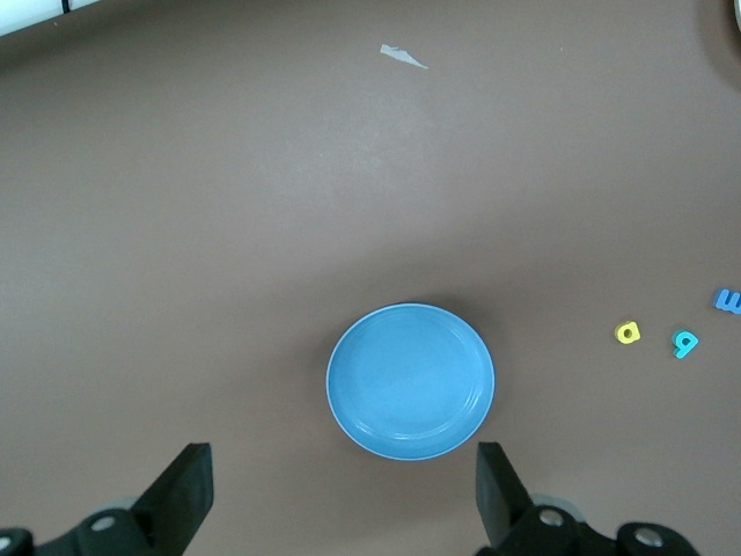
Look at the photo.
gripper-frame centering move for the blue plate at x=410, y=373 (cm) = 5 right, 8 down
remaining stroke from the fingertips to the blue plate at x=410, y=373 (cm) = 37
